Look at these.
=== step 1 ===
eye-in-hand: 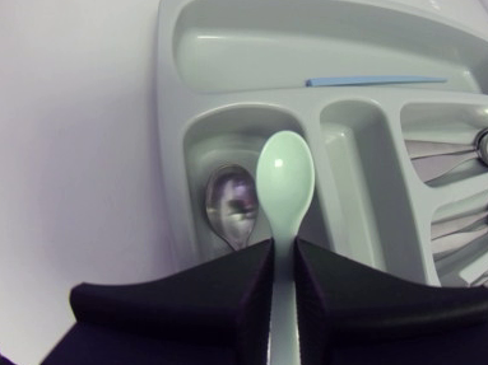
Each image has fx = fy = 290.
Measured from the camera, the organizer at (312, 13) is 0.171 m away.
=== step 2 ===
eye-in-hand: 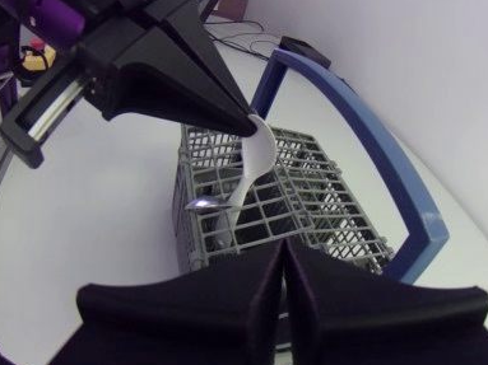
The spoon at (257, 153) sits 0.162 m from the camera.
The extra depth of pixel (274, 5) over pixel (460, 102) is 0.939 m.
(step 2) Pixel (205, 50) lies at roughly 0.137 m from the camera.
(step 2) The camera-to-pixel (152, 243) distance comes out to 0.299 m.
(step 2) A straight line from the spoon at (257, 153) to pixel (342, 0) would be 1.128 m long.
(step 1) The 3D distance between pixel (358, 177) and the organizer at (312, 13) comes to 0.117 m.
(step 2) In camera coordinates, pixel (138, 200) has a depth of 0.337 m.
